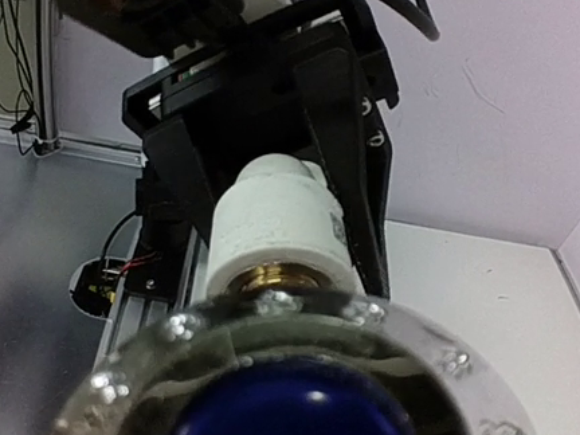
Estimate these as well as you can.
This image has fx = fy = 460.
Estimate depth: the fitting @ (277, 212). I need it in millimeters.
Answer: 106 millimeters.
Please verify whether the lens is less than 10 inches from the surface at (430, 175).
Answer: No.
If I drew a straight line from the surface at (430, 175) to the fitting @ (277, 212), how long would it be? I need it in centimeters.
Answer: 72.9 centimeters.
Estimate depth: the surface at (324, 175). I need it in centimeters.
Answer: 13.6 centimeters.
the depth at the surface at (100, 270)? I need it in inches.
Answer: 22.8 inches.
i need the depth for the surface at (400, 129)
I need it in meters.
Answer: 0.730 meters.
